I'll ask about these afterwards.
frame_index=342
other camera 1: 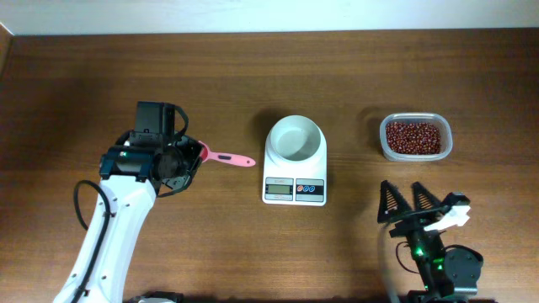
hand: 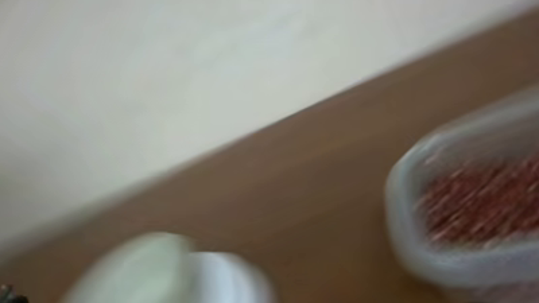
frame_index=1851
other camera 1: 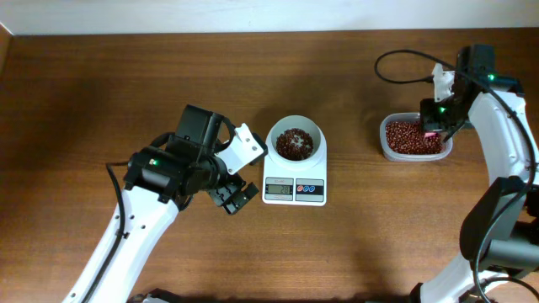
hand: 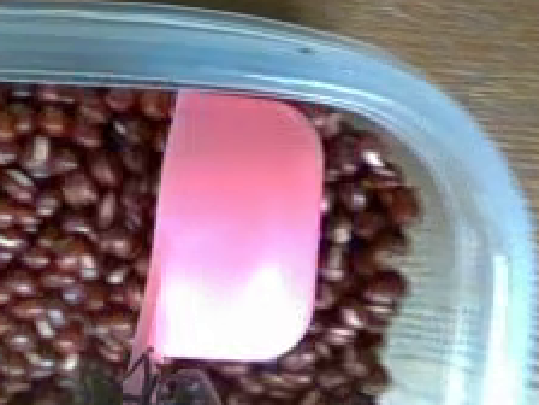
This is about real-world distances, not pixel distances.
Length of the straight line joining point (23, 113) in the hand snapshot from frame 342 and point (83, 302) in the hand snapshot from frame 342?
approximately 19.3 inches
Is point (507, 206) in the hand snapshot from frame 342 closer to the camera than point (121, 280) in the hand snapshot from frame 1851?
no
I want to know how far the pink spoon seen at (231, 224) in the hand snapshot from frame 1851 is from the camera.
approximately 4.6 inches
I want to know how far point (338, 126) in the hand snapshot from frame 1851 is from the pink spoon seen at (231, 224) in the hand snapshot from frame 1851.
approximately 1.8 inches
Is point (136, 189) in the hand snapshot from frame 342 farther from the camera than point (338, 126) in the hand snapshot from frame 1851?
yes
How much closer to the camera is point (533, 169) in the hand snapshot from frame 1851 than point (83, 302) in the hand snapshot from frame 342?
5.6 inches
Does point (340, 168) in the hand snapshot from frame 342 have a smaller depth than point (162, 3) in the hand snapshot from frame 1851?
no
